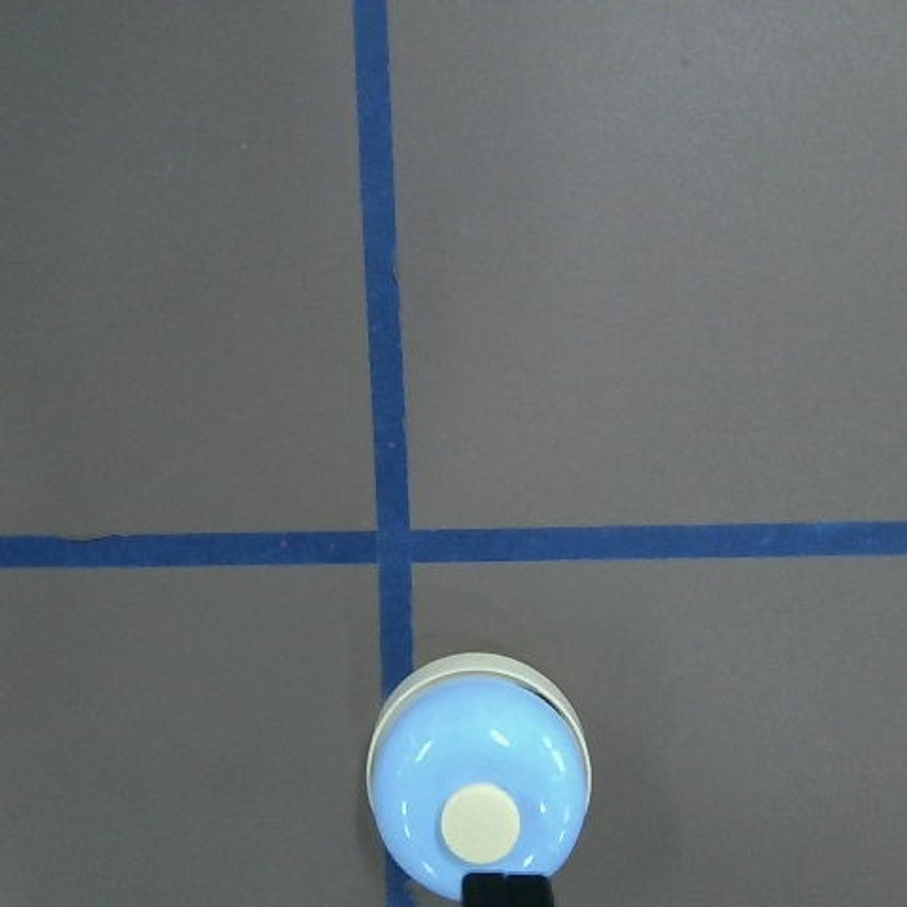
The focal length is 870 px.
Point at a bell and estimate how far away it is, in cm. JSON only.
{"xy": [477, 790], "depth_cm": 21.9}
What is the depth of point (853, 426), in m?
0.25
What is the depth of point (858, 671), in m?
0.25
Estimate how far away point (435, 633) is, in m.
0.26
